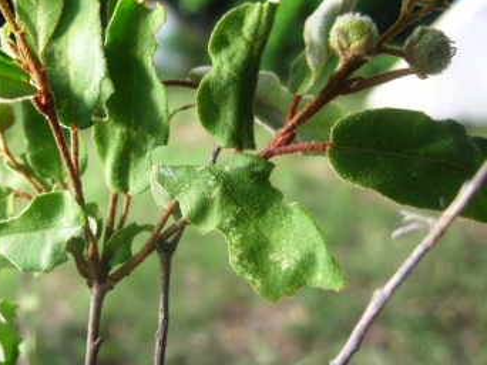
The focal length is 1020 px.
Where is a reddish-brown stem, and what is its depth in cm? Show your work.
Position in the image: (67, 164)
Opposite edges: (42, 77), (97, 265)
Size in pixels = sqrt((97 - 42)^2 + (265 - 77)^2) = 196 px
Real size: about 2.4 cm
Depth = focal length * real size / size in pixels = 1020 * 2.4 / 196 = 12.5 cm
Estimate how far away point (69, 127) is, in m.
0.13
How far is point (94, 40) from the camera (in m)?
0.13
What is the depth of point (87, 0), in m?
0.13
